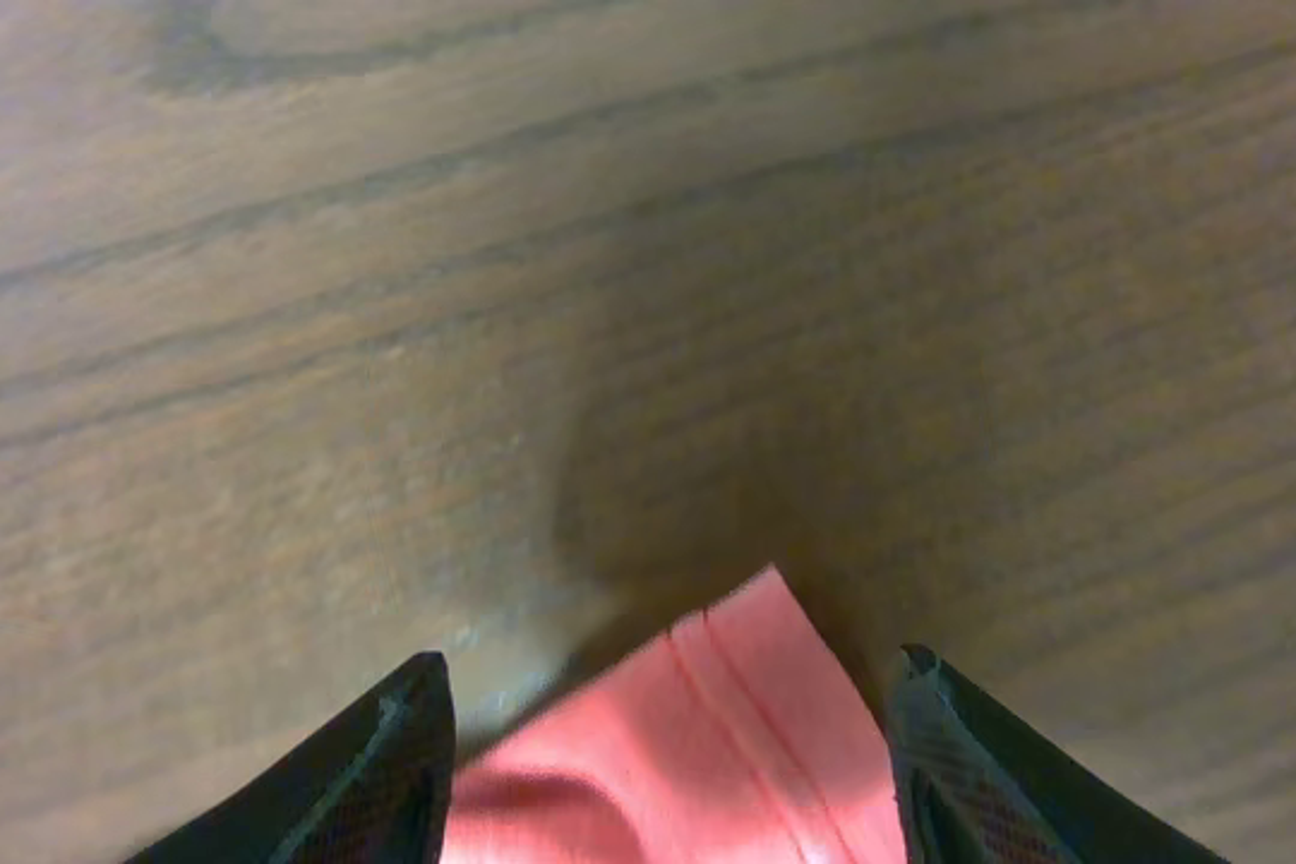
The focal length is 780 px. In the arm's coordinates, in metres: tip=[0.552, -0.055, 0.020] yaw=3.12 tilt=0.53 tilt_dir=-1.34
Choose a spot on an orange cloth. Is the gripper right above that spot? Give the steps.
Orange cloth: pixel (706, 759)
Spot straight below the gripper: (690, 664)
Gap right in the image ≈ 0.002 m
Gap up in the image ≈ -0.015 m
Image right, in the arm's axes = (cos(yaw), sin(yaw)) = (cos(3.12), sin(3.12)) = (-1.000, 0.022)
Image up, in the arm's axes = (-sin(yaw), cos(yaw)) = (-0.022, -1.000)
Move = gap right × image right + gap up × image up = 0.002 × (-1.000, 0.022) + (-0.015) × (-0.022, -1.000) = (-0.002, 0.015) m
Target = tip + move = (0.552, -0.055) + (-0.002, 0.015) = (0.550, -0.040) m
Distance to move = √((-0.002)² + 0.015²) = 0.015 m
Lined up (within 0.02 m)? 0.015 < 0.02, so yes
